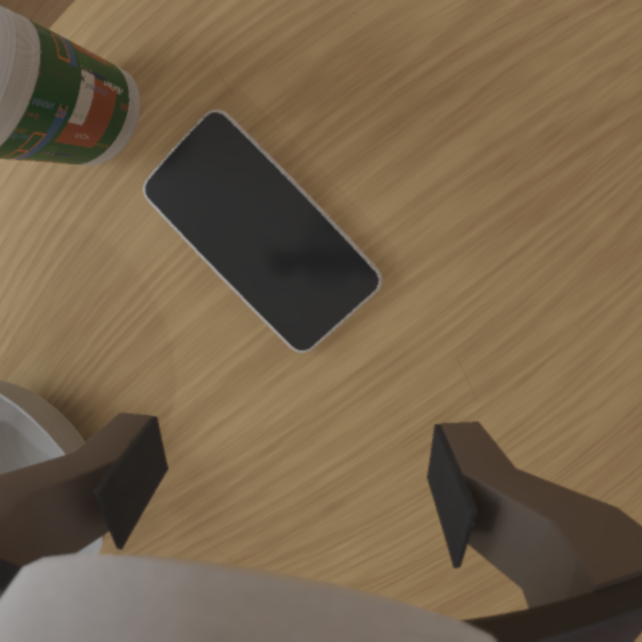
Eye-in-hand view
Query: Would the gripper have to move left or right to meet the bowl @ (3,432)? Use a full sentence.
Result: The bowl @ (3,432) lies to the gripper's left.
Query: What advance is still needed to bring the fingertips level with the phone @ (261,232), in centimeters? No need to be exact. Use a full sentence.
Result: Along the tool axis, the phone @ (261,232) sits beyond the tool tip by 14 centimeters.
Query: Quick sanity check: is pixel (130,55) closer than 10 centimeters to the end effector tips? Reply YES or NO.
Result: NO.
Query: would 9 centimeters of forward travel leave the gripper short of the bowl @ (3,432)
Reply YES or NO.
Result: YES.
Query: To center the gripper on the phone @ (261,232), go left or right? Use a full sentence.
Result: In the photo, the phone @ (261,232) is found to the left of the gripper.
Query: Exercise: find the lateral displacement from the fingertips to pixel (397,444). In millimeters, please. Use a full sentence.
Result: The left/right gap between the gripper fingers and pixel (397,444) measures 52 millimeters to the right.
